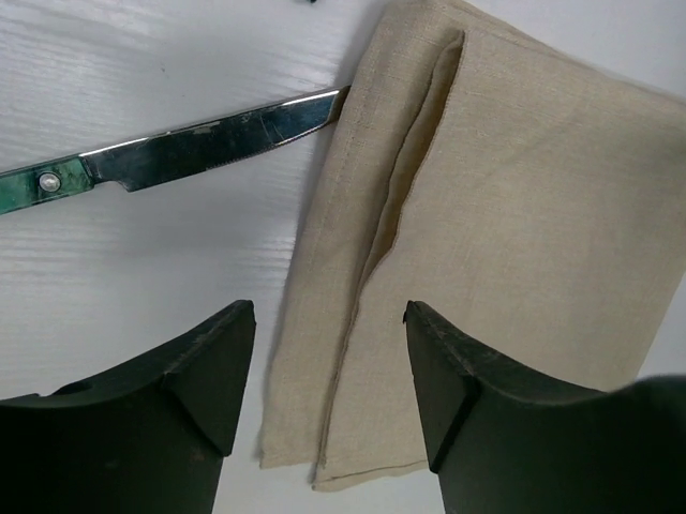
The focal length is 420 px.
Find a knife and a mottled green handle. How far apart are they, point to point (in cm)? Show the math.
Knife: pixel (142, 163), depth ≈ 15.3 cm
Mottled green handle: pixel (23, 192), depth ≈ 14.1 cm
Gap in the image plane ≈ 3.7 cm
Depth gap = 15.3 − 14.1 = 1.2 cm
Total distance = √(gap in the image plane² + depth gap²) = √(3.7² + 1.2²) = 3.9 cm
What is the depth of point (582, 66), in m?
0.203
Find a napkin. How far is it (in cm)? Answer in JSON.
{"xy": [501, 186], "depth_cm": 21.1}
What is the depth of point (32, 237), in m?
0.151
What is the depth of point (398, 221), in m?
0.196
